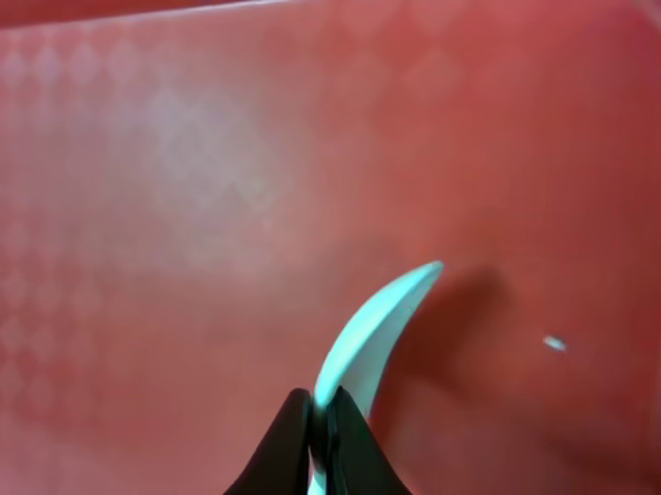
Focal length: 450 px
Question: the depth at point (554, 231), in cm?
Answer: 10.1

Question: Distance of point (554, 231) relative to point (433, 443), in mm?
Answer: 58

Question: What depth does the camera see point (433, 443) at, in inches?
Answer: 4.3

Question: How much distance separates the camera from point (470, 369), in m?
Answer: 0.106

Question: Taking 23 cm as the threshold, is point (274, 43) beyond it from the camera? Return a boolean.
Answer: false

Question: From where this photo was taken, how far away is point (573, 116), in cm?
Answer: 9.9

